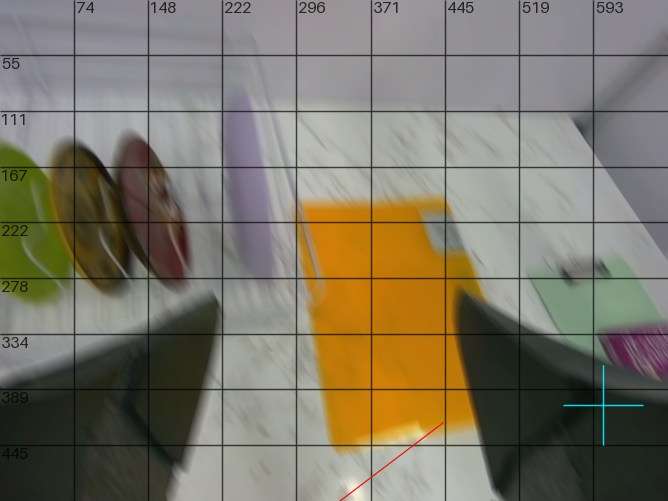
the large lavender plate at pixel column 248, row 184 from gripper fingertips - 8.5 in
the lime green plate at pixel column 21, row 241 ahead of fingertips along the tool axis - 6.0 in
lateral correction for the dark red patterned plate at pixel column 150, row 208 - left
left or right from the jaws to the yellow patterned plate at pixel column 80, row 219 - left
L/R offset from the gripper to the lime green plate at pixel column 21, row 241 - left 10.9 in
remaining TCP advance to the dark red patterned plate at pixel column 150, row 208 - 8.3 in
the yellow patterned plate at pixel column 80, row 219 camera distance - 15.4 in
